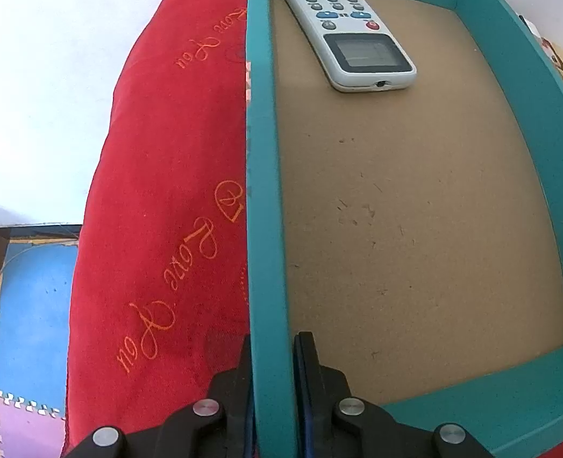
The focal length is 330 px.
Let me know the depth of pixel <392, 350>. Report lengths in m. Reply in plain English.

The distance from the camera to pixel <392, 350> is 0.131m.

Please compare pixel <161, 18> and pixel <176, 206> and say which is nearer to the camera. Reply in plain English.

Looking at pixel <161, 18> and pixel <176, 206>, the camera sits closer to pixel <176, 206>.

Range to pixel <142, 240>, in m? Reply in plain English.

Along the camera's viewing axis, pixel <142, 240> is 0.143m out.

